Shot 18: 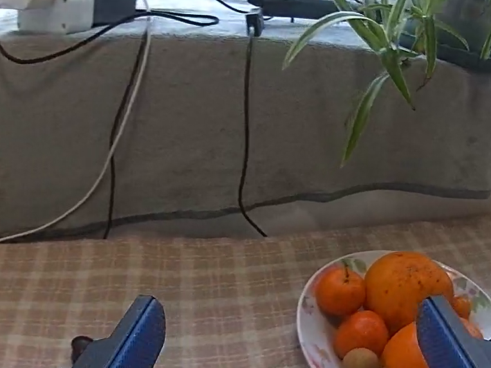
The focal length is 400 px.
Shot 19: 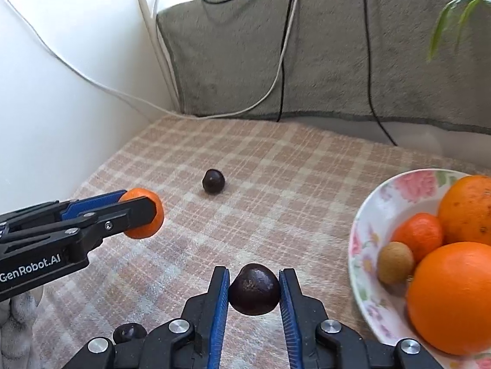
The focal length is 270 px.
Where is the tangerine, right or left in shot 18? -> Right
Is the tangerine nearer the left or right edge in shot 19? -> Right
